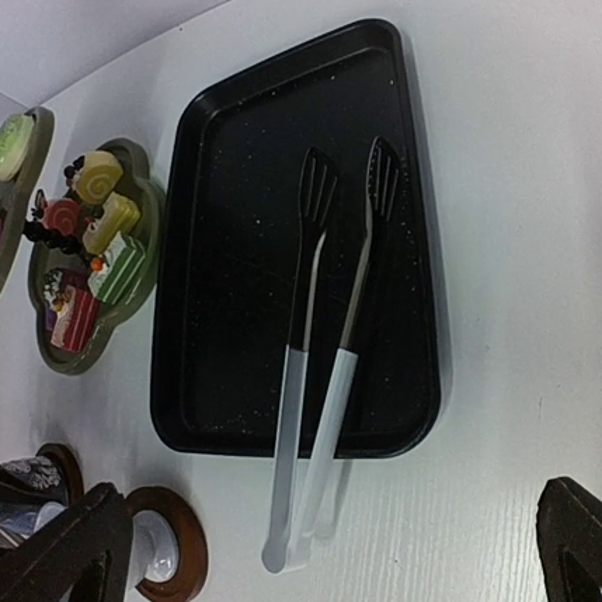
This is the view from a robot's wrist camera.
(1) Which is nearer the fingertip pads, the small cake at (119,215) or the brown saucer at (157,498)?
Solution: the brown saucer
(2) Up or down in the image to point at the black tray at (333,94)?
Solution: up
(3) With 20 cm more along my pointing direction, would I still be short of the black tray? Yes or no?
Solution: yes
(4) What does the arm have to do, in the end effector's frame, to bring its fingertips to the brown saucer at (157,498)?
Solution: left by 14.9 cm, down by 24.5 cm, forward by 17.9 cm
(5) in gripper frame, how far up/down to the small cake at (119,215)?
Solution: down by 6.5 cm
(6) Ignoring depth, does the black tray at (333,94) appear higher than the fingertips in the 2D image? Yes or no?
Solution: yes
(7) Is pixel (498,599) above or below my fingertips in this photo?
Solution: below
